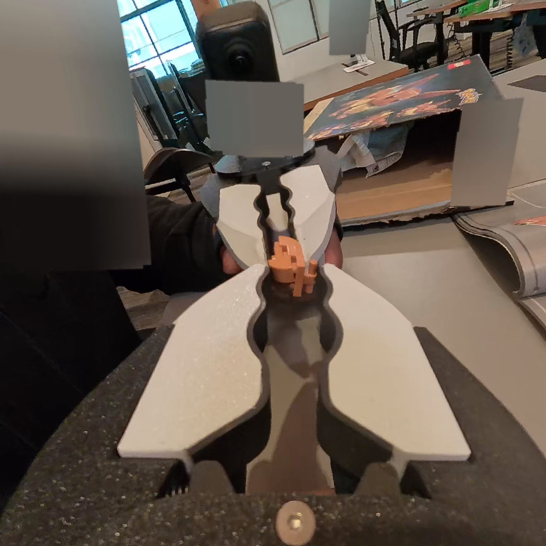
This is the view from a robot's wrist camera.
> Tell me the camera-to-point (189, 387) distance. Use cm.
7.5 cm
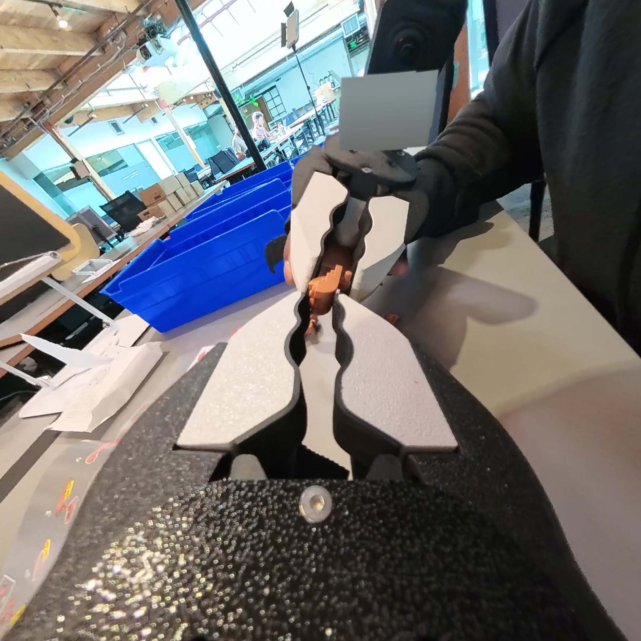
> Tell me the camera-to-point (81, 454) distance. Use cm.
23.3 cm
